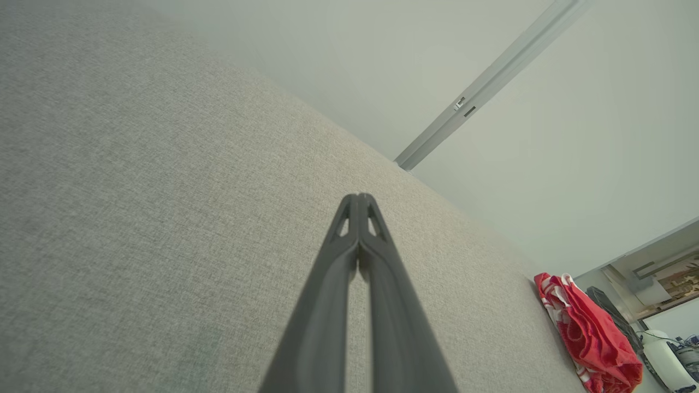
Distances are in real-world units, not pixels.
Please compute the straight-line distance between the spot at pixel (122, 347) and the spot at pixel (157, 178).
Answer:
~11.1 cm
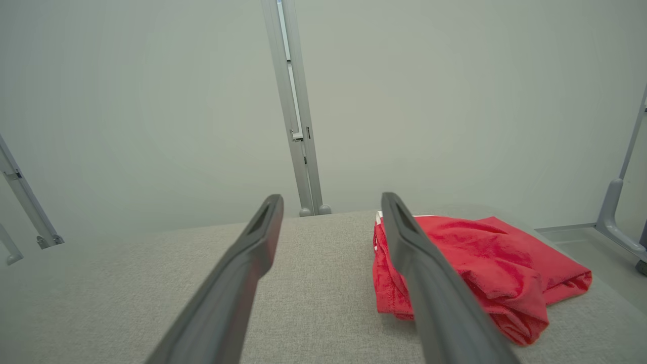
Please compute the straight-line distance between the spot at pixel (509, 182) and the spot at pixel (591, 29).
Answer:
~44.8 cm
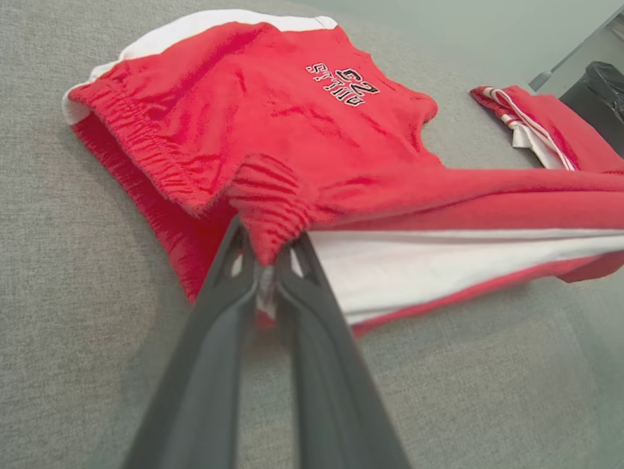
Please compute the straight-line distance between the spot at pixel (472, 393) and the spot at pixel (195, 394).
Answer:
~24.5 cm
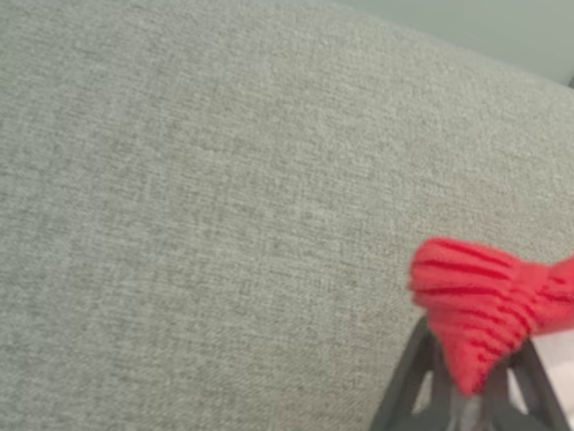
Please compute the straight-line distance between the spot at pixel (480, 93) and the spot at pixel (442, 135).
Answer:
~4.5 cm
